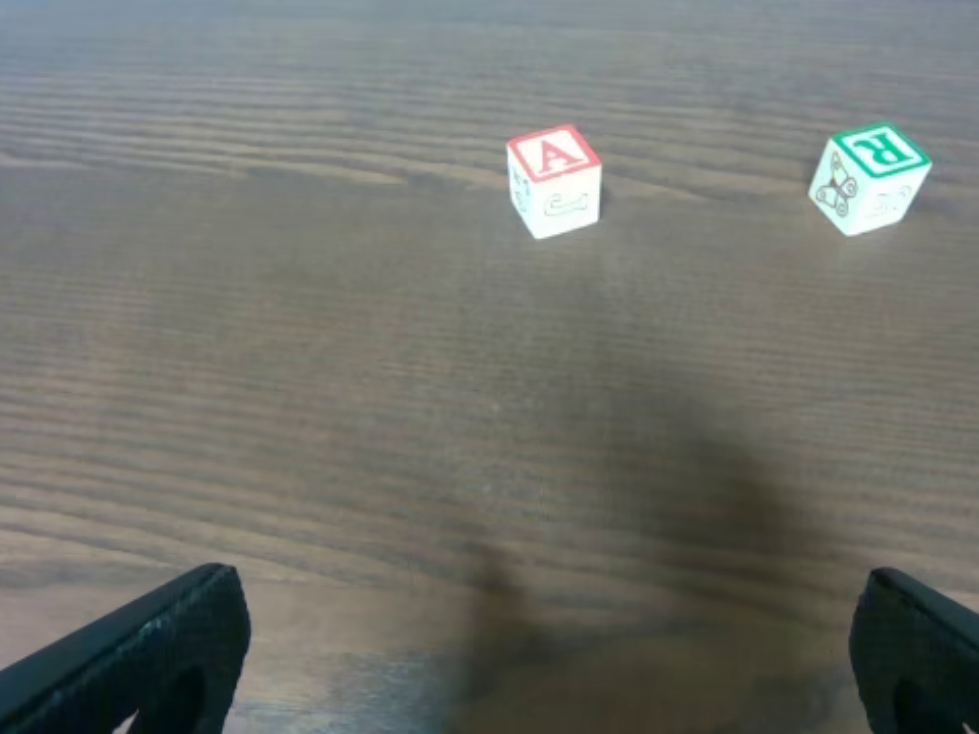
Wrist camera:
Prompt: How wide is the block at 553,164, so I know how far to open the claw in inches? Digits only.
Response: 1.5

